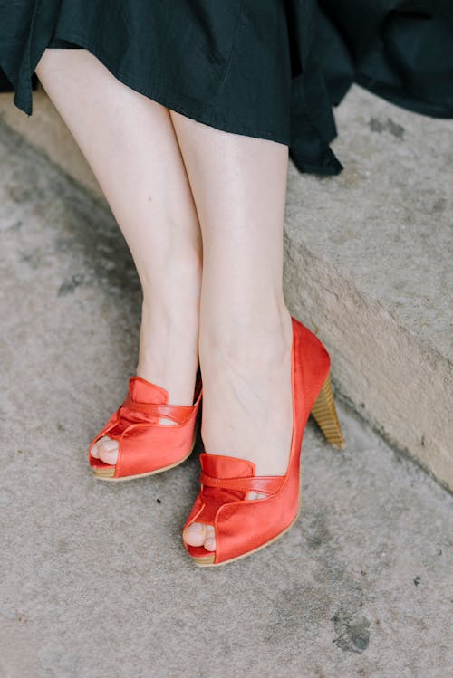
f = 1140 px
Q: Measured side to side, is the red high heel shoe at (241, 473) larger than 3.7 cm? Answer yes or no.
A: yes
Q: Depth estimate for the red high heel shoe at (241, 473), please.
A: The camera is separated from the red high heel shoe at (241, 473) by 0.970 m.
